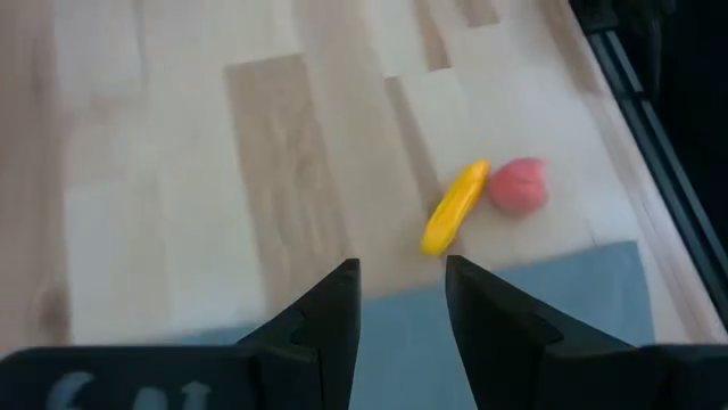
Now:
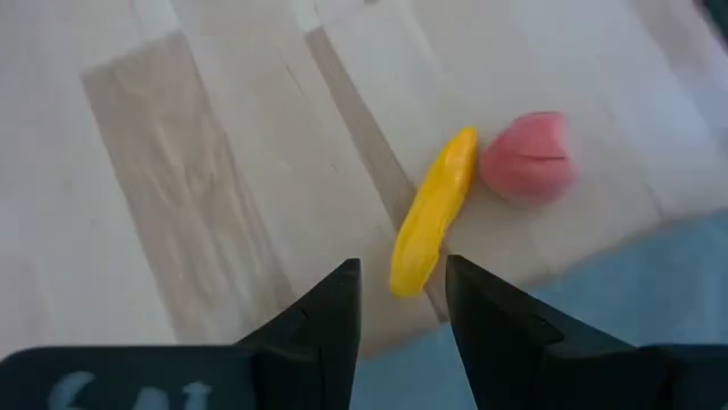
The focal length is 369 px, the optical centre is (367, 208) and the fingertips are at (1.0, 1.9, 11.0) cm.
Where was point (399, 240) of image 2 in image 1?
[429, 224]
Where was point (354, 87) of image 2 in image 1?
[413, 119]
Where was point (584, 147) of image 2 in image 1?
[553, 183]
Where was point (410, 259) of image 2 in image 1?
[435, 235]
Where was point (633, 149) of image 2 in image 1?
[580, 193]
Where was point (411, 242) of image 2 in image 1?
[436, 226]
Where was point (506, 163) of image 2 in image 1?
[504, 186]
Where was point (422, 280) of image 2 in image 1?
[441, 249]
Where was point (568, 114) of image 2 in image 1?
[545, 160]
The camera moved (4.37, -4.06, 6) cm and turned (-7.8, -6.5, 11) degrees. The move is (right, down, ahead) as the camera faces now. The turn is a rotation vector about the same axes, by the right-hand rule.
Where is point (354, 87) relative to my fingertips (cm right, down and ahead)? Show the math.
Match in image 1: (413, 119)
Lens distortion: small
Corrected for the turn = (413, 119) rotated by (7.8, 6.5, -11) degrees = (435, 50)
Shift in x = 435 - 354 = 81 px
Pixels from centre = 435 - 367 = 68 px
Depth = (focal length * move right - pixels from centre * move ahead) / shift = (369 * 4.37 - 68 * 6) / 81 = (1612.53 - 408) / 81 = 1204.53 / 81 = 14.9 cm
Right of the camera = (x - centre x) * depth / focal length = (354 - 367) * 14.9 / 369 = -0.5 cm
Down from the camera = (y - centre y) * depth / focal length = (87 - 208) * 14.9 / 369 = -4.9 cm
Offset = (right, down, depth) - fingertips = (-0.5, -4.9, 14.9) - (1.0, 1.9, 11.0) = (-1.5, -6.8, 3.9) cm
If I closed now, would that point be between the fingertips? no
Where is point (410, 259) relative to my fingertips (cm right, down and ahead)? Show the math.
Match in image 1: (435, 235)
Lens distortion: small
Corrected for the turn = (435, 235) rotated by (7.8, 6.5, -11) degrees = (479, 167)
Shift in y = 167 - 259 = -92 px
Pixels from centre = 167 - 208 = -41 px
Depth = (focal length * move down - pixels from centre * move ahead) / shift = (369 * (-4.06) - (-41) * 6) / (-92) = (-1498.14 - (-246)) / (-92) = -1252.14 / (-92) = 13.6 cm
Right of the camera = (x - centre x) * depth / focal length = (410 - 367) * 13.6 / 369 = 1.6 cm
Down from the camera = (y - centre y) * depth / focal length = (259 - 208) * 13.6 / 369 = 1.9 cm
Offset = (right, down, depth) - fingertips = (1.6, 1.9, 13.6) - (1.0, 1.9, 11.0) = (0.6, 0.0, 2.6) cm
If I closed now, would that point be between the fingertips? no
